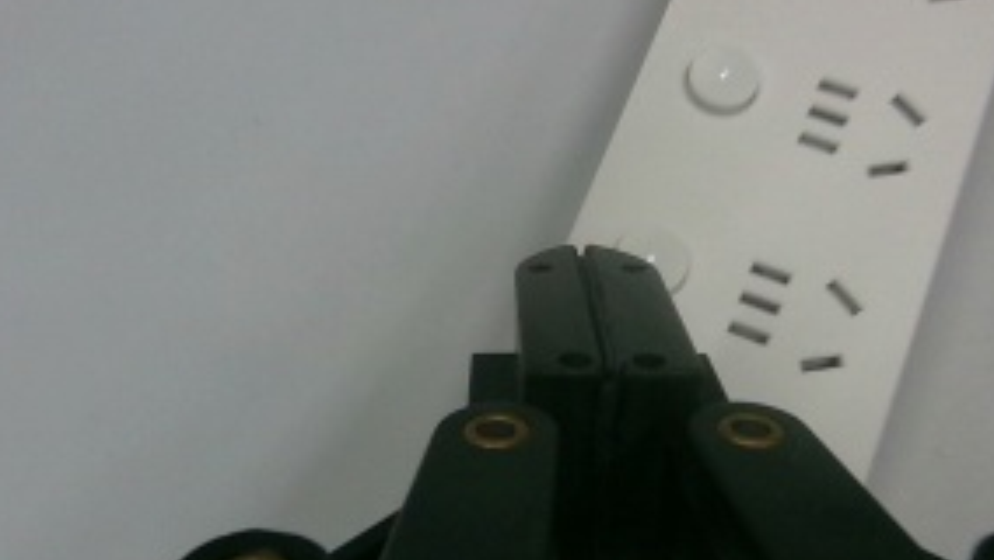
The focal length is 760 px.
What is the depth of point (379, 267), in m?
0.186
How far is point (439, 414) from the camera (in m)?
0.176
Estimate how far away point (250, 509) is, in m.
0.174
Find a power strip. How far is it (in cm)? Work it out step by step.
Position in the image: (778, 183)
Edge pixels: (630, 100), (953, 204)
Size in the image = √((953 - 630)² + (204 - 100)²) = 339 px
Physical size ≈ 6.7 cm
Depth = focal length × physical size / size in the image = 760 × 6.7 / 339 = 15.0 cm
